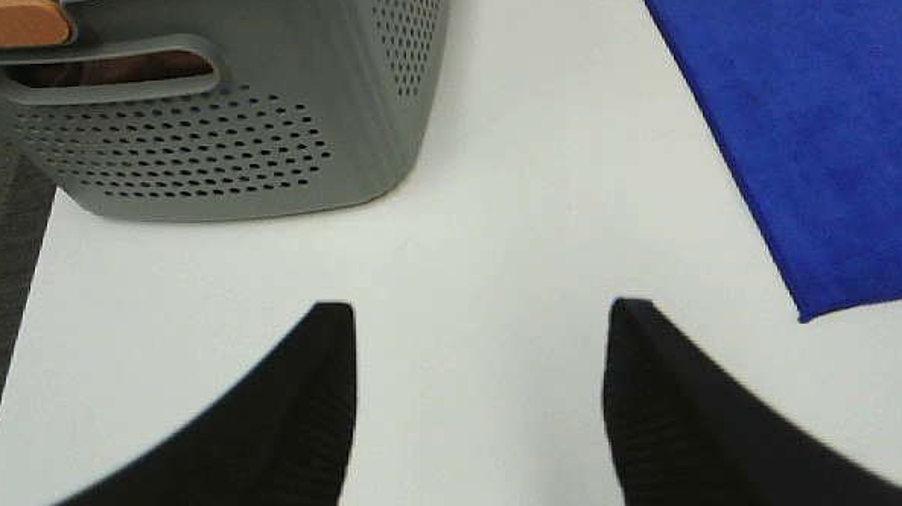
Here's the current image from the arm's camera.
With respect to the fingers, the laundry basket at [320, 26] is located on the left.
The forward distance from the fingertips along the gripper's axis to the laundry basket at [320, 26] is 10.1 inches.
